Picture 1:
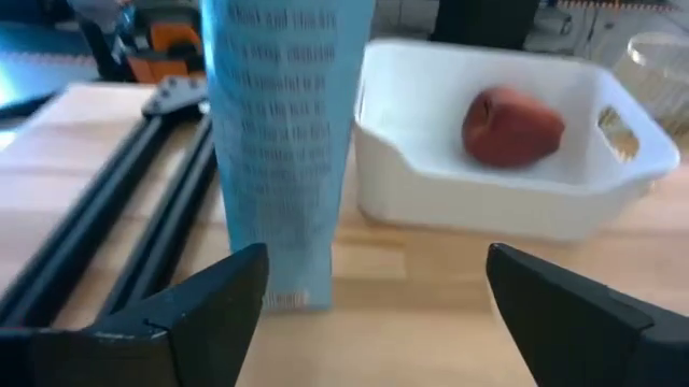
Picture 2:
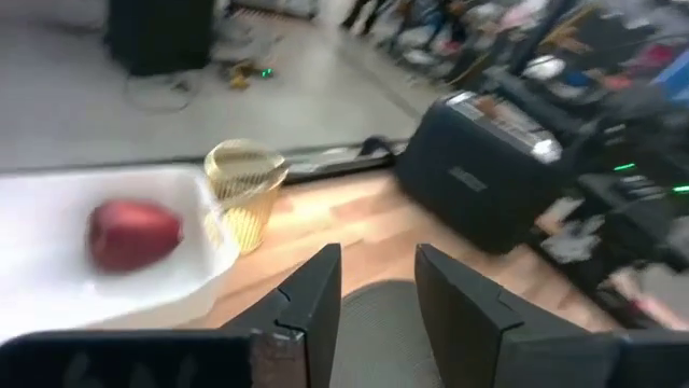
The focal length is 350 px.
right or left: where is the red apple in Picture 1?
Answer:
right
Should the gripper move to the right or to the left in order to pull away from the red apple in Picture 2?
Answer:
right
